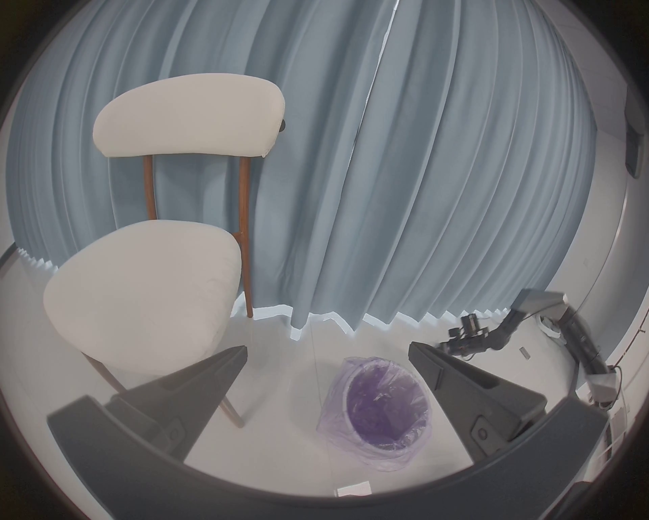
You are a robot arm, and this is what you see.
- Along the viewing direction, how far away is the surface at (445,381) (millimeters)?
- 54 millimeters
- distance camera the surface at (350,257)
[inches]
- 25.5 inches
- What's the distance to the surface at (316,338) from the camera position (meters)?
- 0.696 meters
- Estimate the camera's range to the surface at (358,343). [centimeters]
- 72.4 centimeters
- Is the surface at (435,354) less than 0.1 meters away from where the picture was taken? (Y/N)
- Y
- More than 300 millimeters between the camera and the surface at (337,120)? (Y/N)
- Y
